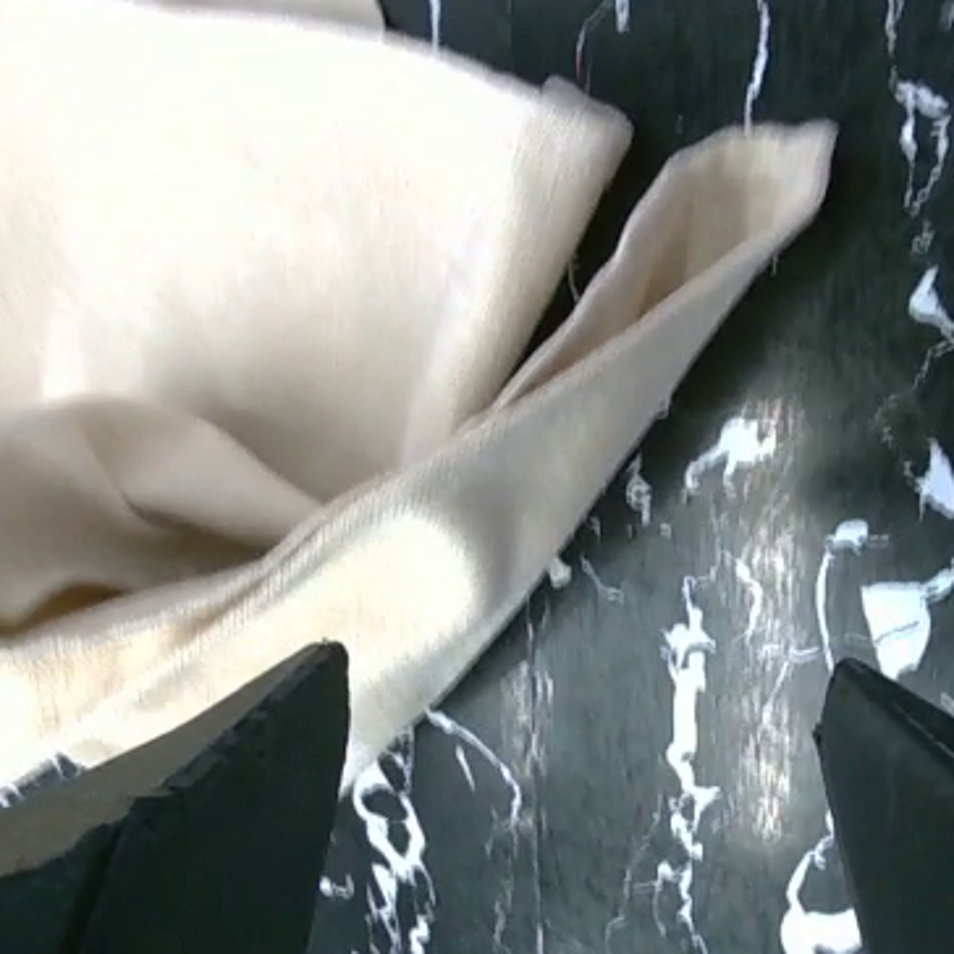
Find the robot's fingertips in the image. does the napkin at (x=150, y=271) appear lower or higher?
higher
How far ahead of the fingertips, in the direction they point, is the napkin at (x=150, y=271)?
~15.4 centimeters
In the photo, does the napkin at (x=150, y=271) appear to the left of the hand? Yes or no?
yes
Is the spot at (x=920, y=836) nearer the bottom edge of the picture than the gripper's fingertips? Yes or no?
yes
